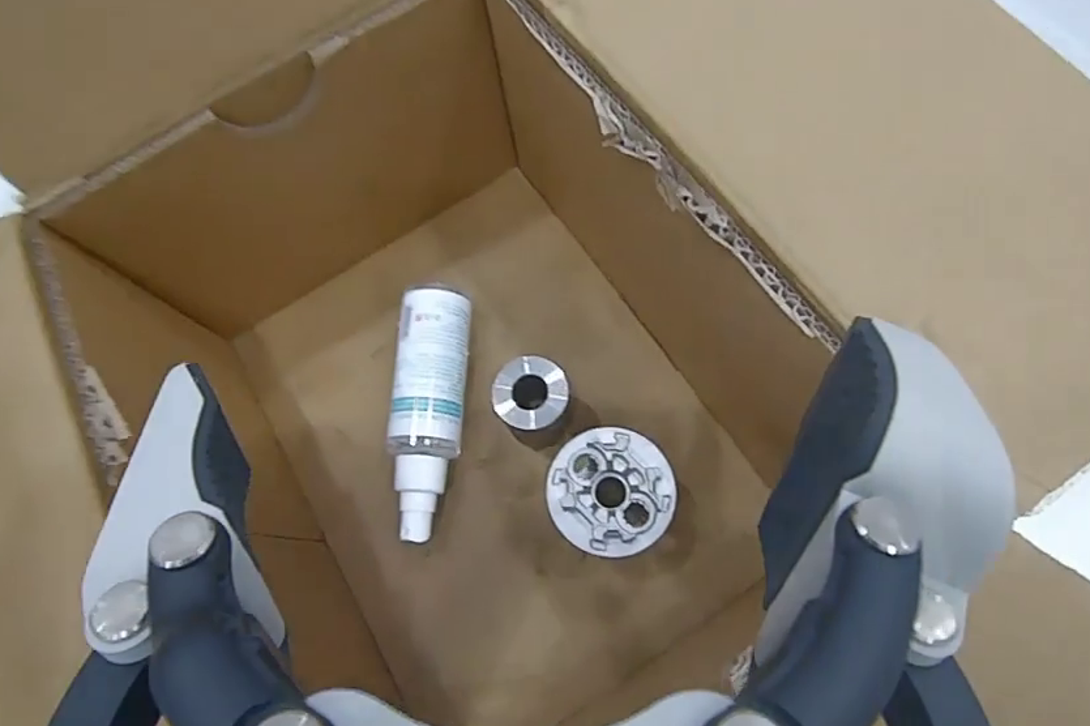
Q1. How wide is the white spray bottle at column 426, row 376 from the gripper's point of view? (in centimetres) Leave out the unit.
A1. 3.7

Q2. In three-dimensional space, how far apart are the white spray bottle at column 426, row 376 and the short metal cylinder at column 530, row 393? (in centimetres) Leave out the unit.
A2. 5.4

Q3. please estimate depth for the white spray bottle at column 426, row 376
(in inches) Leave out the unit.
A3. 12.8

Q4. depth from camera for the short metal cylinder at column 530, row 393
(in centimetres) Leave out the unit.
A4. 31.8

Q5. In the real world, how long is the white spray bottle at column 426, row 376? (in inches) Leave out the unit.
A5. 5.1

